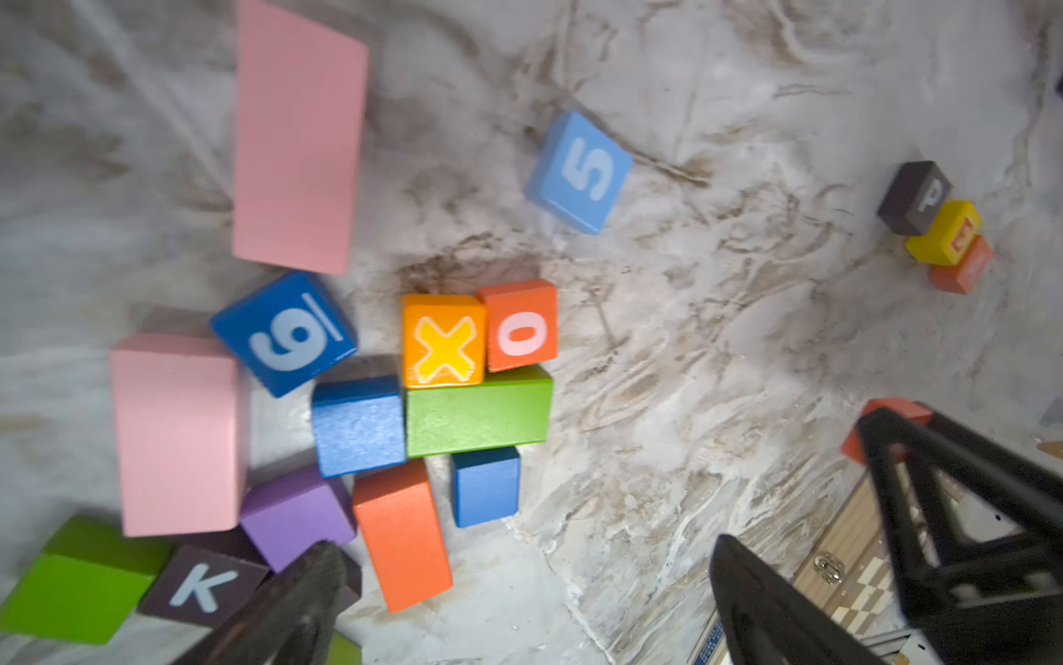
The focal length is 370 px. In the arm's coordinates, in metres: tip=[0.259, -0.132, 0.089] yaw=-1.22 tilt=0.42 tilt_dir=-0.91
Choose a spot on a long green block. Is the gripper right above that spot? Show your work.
Long green block: at (496, 414)
Going straight down, the gripper lands at: (464, 431)
Gap right in the picture ≈ 0.013 m
Gap up in the picture ≈ 0.005 m
Picture right, in the arm's axes = (cos(yaw), sin(yaw)) = (cos(-1.22), sin(-1.22)) = (0.344, -0.939)
Picture up, in the arm's axes = (-sin(yaw), cos(yaw)) = (0.939, 0.344)
Move = gap right × picture right + gap up × picture up = 0.013 × (0.344, -0.939) + 0.005 × (0.939, 0.344) = (0.009, -0.010) m
Goal = tip + move = (0.259, -0.132) + (0.009, -0.010) = (0.268, -0.142) m
Length of the move = √(0.009² + (-0.010)²) = 0.013 m
Lined up (within 0.02 m)? 0.013 < 0.02, so yes
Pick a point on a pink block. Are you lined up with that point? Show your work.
Pink block: at (304, 65)
Going straight down, the gripper lands at: (464, 431)
Gap right in the picture ≈ -0.036 m
Gap up in the picture ≈ 0.112 m
Picture right, in the arm's axes = (cos(yaw), sin(yaw)) = (cos(-1.22), sin(-1.22)) = (0.344, -0.939)
Picture up, in the arm's axes = (-sin(yaw), cos(yaw)) = (0.939, 0.344)
Move = gap right × picture right + gap up × picture up = -0.036 × (0.344, -0.939) + 0.112 × (0.939, 0.344) = (0.093, 0.072) m
Goal = tip + move = (0.259, -0.132) + (0.093, 0.072) = (0.352, -0.060) m
Length of the move = √(0.093² + 0.072²) = 0.118 m
Lined up (within 0.02 m)? 0.118 ≥ 0.02, so no
